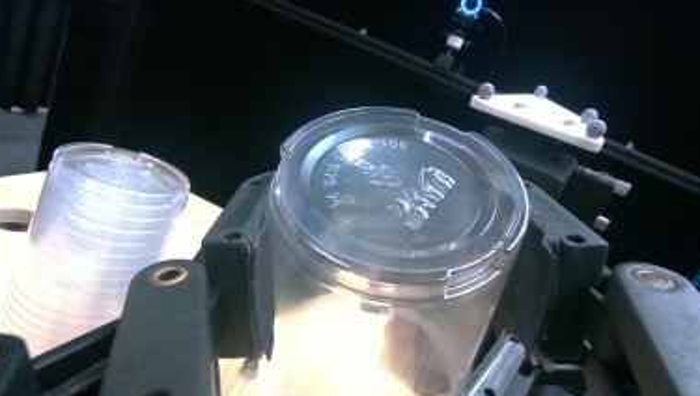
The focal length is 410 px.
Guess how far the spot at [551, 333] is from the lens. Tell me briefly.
I'd estimate 7.9 centimeters.
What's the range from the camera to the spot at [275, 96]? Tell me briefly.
Around 115.4 centimeters.
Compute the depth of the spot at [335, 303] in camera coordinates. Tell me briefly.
Estimated at 7.9 centimeters.
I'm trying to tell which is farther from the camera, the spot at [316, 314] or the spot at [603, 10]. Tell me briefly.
The spot at [603, 10], it's more distant.
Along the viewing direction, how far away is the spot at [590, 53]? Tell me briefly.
105.1 centimeters or so.
